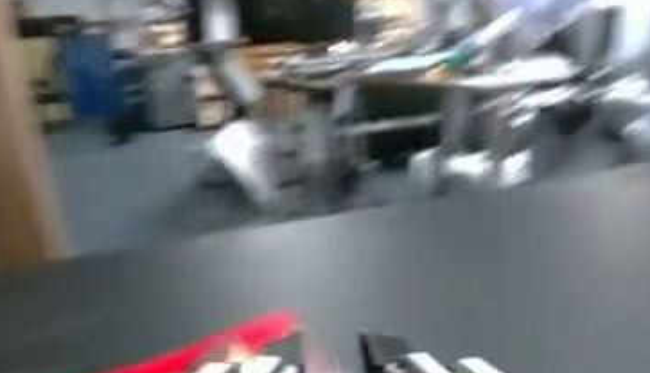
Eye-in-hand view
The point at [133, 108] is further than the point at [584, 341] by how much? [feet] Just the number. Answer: 20.1
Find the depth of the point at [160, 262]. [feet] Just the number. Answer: 1.8
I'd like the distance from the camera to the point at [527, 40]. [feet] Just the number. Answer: 5.9
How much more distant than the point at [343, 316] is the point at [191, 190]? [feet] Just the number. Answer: 11.4
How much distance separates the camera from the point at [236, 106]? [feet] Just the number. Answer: 13.2
